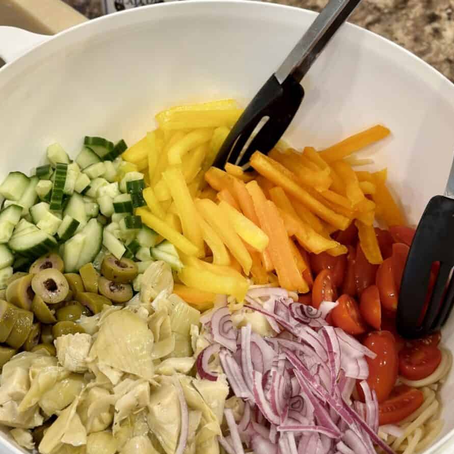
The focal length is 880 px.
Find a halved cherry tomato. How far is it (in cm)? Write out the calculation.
Position in the image: (381, 364)
Edges: (381, 330), (381, 401)
Apparent size = 401 - 330 = 71 px
Actual size ≈ 3.7 cm
Depth = focal length * actual size / apparent size = 880 * 3.7 / 71 = 45.9 cm
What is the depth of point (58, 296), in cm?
44.7
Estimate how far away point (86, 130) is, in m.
0.522
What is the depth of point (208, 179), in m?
0.506
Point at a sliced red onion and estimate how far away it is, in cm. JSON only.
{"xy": [182, 421], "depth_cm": 40.5}
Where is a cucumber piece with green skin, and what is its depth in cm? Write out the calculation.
Position in the image: (58, 186)
Edges: (54, 210), (62, 163)
Apparent size = sqrt((62 - 54)^2 + (210 - 163)^2) = 48 px
Actual size ≈ 2.6 cm
Depth = focal length * actual size / apparent size = 880 * 2.6 / 48 = 47.7 cm
